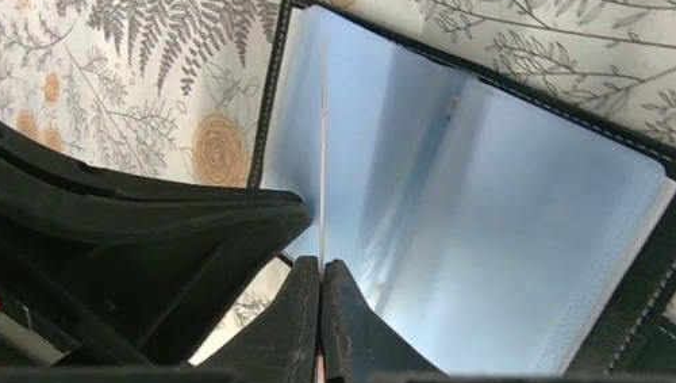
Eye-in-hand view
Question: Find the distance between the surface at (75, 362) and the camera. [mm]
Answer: 164 mm

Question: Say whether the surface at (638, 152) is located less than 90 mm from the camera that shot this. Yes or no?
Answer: no

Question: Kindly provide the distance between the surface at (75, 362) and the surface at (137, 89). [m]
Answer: 0.180 m

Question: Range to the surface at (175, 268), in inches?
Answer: 7.6 in

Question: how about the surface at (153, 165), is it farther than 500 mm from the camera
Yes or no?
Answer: no

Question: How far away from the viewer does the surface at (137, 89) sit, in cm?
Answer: 30.9 cm

